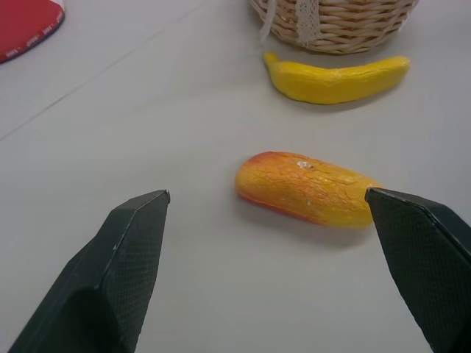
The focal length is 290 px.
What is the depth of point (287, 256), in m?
0.200
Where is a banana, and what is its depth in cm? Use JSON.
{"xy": [303, 82], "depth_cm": 26.5}
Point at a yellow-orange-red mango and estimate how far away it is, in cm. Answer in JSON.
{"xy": [321, 193], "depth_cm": 19.3}
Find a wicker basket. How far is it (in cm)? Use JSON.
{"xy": [354, 26], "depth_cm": 27.5}
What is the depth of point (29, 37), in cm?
35.2
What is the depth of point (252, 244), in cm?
20.5
